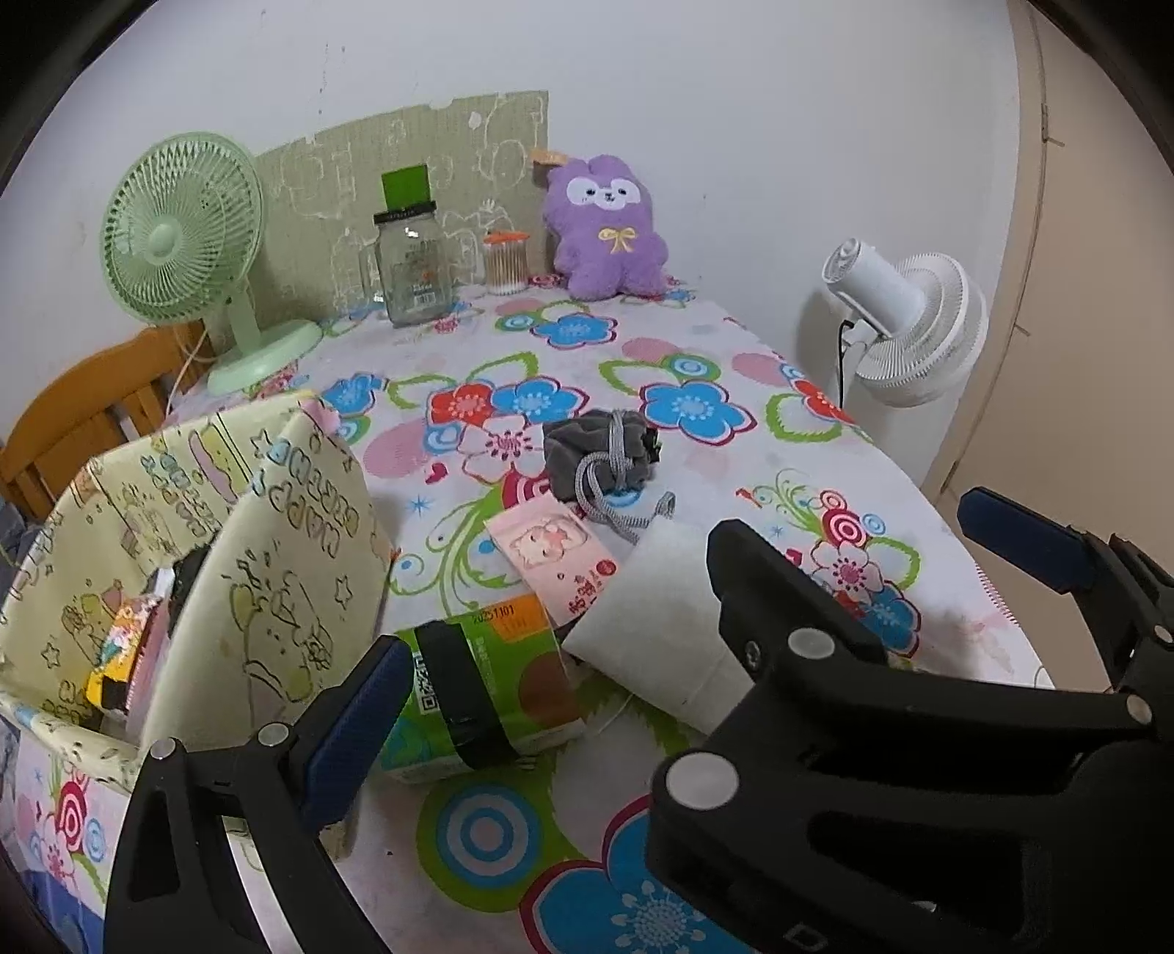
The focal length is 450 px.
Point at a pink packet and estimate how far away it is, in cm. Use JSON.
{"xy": [556, 555], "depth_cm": 20.2}
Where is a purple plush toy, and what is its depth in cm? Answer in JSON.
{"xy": [596, 210], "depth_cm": 44.0}
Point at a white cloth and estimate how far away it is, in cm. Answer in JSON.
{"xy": [650, 634], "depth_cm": 15.9}
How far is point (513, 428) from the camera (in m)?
0.294
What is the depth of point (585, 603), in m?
0.186
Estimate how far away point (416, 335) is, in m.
0.436
